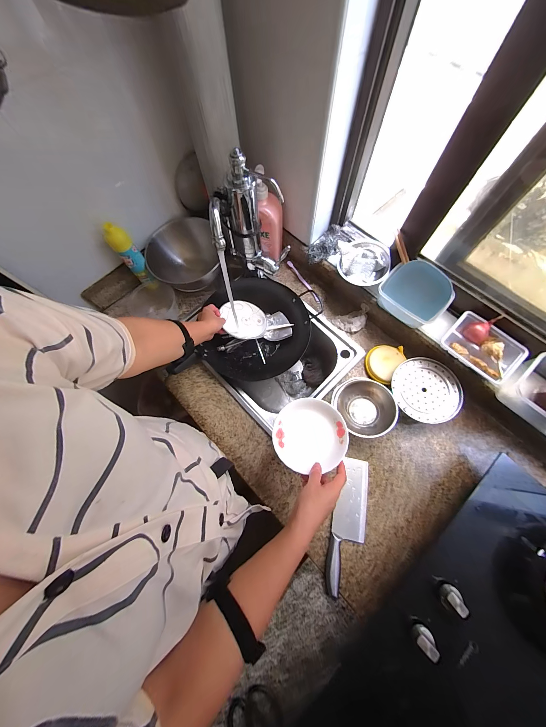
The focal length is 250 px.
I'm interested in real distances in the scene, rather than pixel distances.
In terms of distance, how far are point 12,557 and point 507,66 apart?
0.76 m

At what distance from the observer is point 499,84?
1.198 ft

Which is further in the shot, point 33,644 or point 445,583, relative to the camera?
point 445,583

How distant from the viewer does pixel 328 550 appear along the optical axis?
0.57m

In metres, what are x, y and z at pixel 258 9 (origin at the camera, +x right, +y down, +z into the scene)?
(-0.030, -0.714, 0.495)

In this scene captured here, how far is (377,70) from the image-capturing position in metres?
0.46

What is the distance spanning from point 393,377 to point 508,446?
328mm

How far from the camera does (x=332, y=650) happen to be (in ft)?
1.64

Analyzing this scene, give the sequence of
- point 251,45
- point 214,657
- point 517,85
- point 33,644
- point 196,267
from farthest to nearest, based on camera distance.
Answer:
point 196,267 > point 251,45 > point 517,85 > point 214,657 > point 33,644

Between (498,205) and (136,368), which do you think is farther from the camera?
(498,205)

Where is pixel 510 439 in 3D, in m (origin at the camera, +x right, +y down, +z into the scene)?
(0.609, 0.194, 0.630)

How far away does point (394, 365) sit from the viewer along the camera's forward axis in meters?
0.68

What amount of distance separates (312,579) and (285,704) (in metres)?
0.19

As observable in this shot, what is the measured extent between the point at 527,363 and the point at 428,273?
31.3 cm

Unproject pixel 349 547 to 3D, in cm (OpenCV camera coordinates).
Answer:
(17.8, 42.7, 57.0)

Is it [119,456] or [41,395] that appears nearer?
[41,395]

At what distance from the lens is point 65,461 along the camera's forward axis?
0.19 m

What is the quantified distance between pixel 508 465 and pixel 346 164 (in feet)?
2.73

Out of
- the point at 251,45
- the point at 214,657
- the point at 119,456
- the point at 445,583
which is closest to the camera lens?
the point at 119,456

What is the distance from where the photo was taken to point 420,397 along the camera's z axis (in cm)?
63.5

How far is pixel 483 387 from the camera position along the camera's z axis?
2.017ft

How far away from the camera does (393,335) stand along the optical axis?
0.71m

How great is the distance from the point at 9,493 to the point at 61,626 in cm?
9.2
